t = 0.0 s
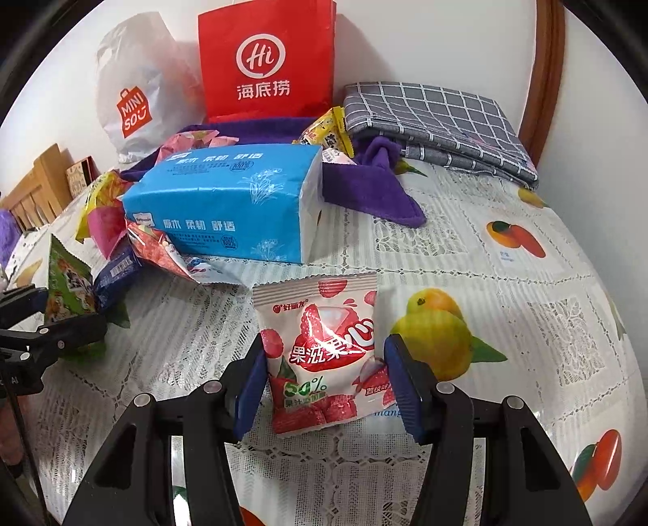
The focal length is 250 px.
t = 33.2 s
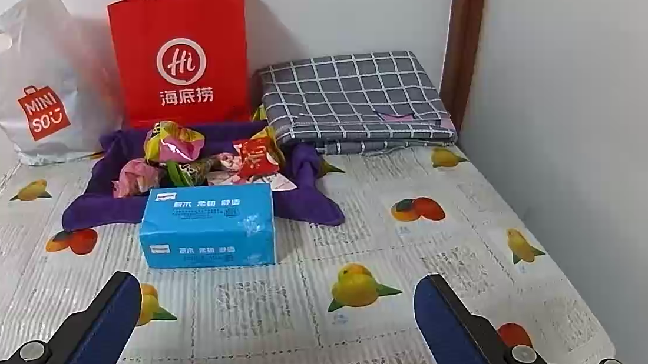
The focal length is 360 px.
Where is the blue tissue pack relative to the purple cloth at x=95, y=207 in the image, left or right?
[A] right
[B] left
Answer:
[A]
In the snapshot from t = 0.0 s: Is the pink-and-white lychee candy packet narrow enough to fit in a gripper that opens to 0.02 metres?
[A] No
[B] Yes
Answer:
[A]
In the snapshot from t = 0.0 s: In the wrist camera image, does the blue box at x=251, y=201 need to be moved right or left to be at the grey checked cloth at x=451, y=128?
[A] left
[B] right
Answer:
[B]
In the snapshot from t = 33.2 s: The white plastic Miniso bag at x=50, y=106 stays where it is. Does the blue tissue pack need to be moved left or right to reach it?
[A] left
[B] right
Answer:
[A]
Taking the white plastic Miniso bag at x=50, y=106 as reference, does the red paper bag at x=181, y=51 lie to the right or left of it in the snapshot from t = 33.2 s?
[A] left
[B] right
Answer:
[B]
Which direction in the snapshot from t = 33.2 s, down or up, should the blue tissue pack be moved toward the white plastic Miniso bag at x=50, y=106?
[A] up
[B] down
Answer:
[A]
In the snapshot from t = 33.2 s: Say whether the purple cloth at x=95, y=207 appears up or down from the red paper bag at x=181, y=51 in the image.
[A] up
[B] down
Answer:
[B]
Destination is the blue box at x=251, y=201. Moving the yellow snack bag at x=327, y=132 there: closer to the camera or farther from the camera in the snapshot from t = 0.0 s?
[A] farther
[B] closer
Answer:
[B]
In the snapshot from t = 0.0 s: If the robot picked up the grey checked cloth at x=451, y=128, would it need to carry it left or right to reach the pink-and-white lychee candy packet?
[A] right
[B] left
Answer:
[B]
